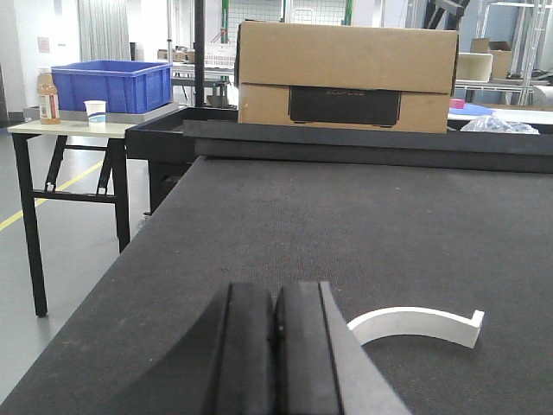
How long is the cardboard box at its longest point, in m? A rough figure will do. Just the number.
0.5
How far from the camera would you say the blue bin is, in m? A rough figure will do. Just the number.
1.5
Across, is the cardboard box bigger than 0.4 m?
nope
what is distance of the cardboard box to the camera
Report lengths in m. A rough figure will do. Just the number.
0.9
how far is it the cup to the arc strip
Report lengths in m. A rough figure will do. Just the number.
1.3
